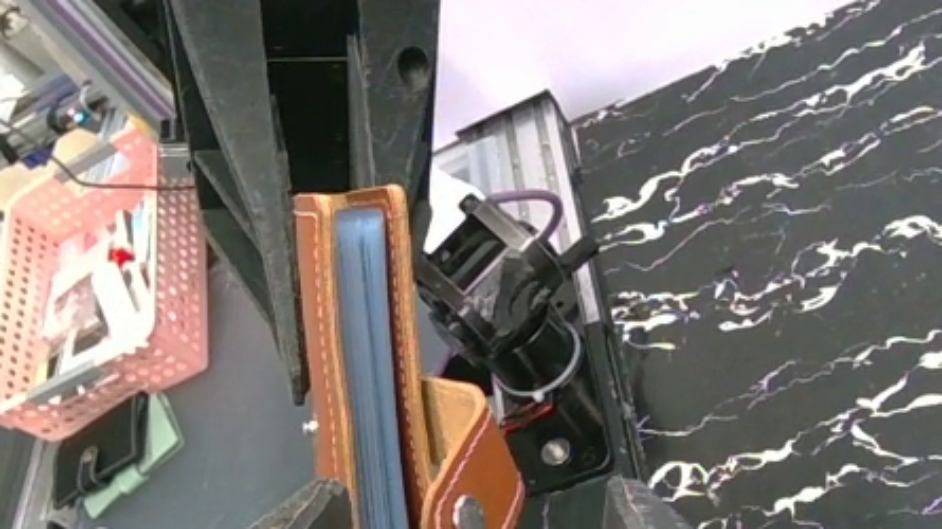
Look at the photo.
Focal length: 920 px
### How far is it, along the gripper's heading, from the fingertips to the leather near (x=460, y=464)? Round it.
2 centimetres.

